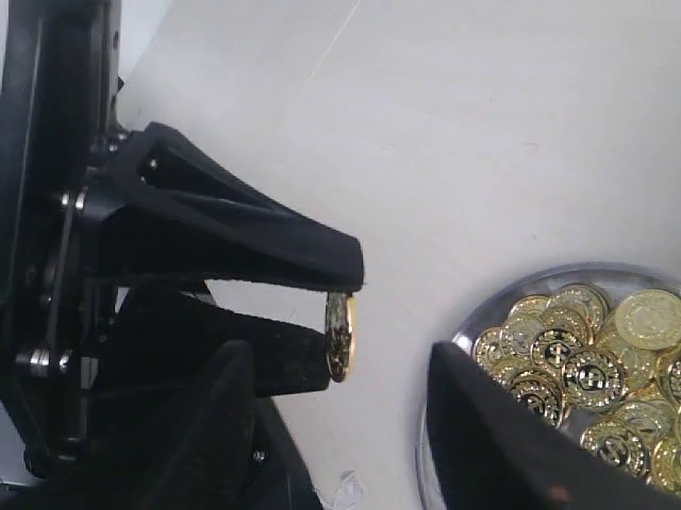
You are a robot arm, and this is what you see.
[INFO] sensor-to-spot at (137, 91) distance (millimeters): 1397
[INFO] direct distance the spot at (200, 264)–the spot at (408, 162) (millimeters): 384
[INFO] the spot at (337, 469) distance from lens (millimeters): 396
